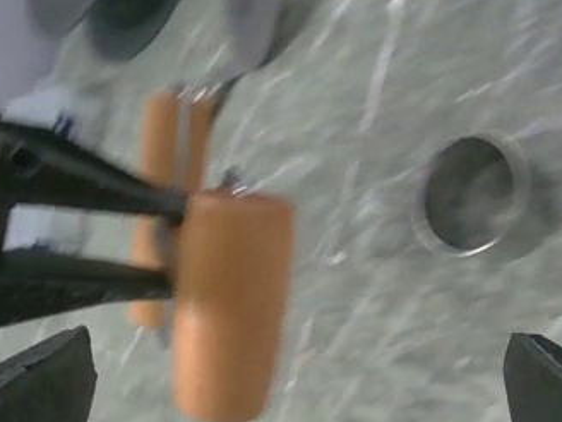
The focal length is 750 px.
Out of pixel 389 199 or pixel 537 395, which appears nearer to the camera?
pixel 537 395

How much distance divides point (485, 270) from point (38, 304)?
22.3 centimetres

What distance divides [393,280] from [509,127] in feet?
0.340

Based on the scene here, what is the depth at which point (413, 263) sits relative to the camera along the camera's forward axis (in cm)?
40.4

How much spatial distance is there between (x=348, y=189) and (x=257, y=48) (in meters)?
0.158

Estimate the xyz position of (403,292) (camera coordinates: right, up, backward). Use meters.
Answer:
(0.068, -0.045, -0.406)

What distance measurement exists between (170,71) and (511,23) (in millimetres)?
335

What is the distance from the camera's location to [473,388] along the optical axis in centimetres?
35.9

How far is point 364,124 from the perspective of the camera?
0.458 meters

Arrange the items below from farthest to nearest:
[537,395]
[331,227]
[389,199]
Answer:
[331,227], [389,199], [537,395]

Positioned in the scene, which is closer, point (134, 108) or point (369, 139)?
point (369, 139)

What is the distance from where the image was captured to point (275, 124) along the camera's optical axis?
526 millimetres

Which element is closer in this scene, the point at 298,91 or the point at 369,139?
the point at 369,139

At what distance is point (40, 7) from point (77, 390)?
64.0 cm

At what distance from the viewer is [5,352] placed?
773mm

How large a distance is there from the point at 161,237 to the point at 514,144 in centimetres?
19.6

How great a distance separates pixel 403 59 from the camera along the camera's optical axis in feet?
1.466

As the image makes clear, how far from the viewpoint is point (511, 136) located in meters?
0.377

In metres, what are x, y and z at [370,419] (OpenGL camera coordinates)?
(0.050, -0.115, -0.404)

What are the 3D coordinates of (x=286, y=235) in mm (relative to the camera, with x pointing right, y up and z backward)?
(2, -6, -190)

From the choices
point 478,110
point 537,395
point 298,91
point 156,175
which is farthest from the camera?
point 298,91

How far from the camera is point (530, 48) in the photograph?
380 mm

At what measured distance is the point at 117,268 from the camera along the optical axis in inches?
10.47
